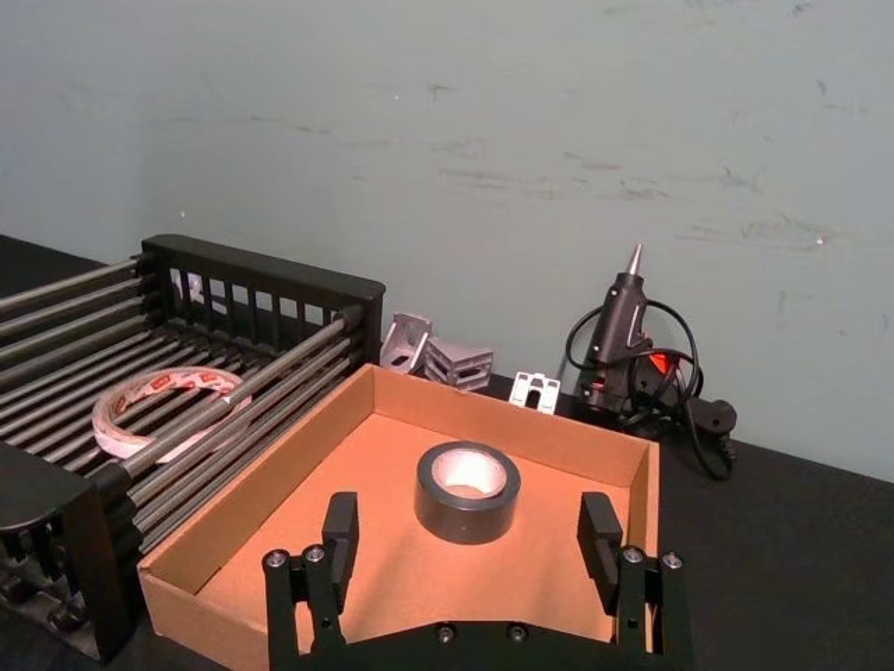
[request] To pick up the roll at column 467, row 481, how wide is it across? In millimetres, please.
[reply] 55 millimetres
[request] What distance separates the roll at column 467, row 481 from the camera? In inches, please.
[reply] 13.3 inches
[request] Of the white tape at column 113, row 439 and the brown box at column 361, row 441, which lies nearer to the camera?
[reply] the white tape
